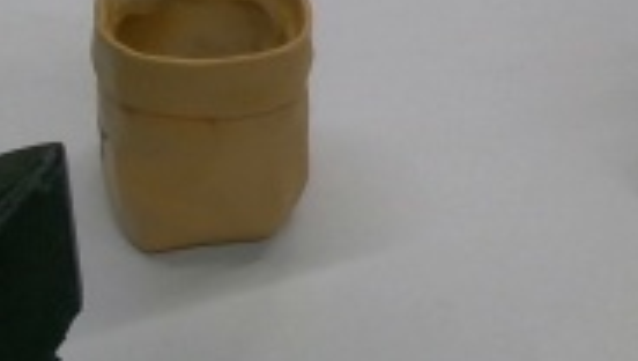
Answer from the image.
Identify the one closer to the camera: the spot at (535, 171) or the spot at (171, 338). That's the spot at (171, 338).
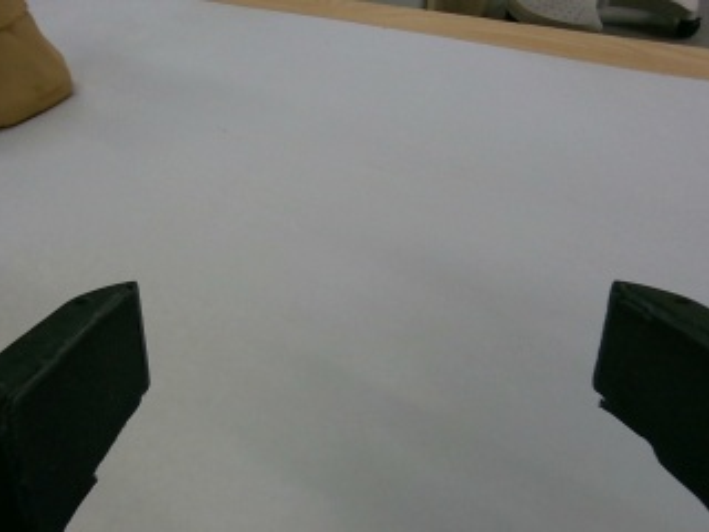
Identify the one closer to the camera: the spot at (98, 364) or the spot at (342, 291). That's the spot at (98, 364).
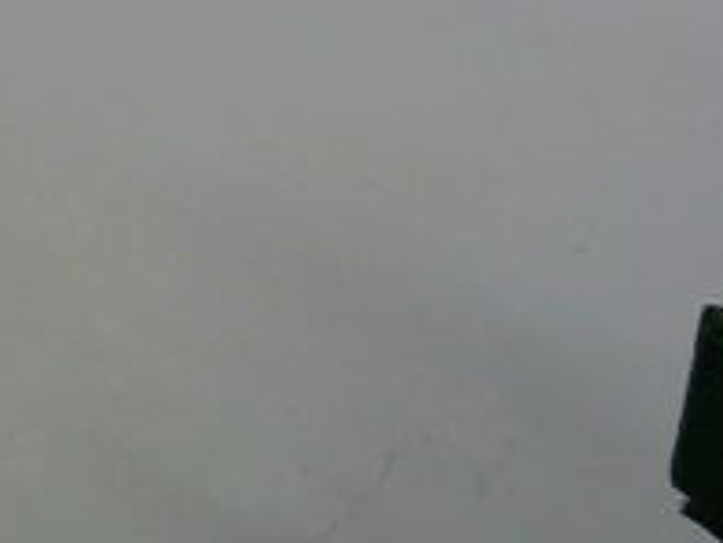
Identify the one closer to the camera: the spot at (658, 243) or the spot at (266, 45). That's the spot at (658, 243).
